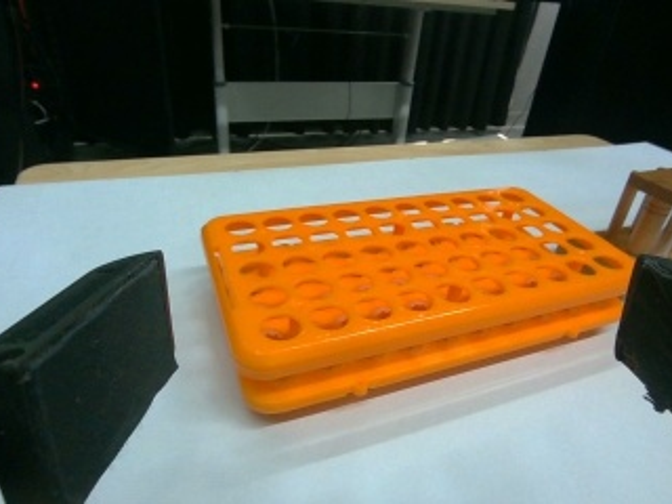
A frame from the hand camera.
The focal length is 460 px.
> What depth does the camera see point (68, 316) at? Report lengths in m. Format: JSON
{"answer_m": 0.067}
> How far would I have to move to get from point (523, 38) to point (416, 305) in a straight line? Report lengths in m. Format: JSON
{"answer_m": 2.676}
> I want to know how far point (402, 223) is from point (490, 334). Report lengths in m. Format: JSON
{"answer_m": 0.089}
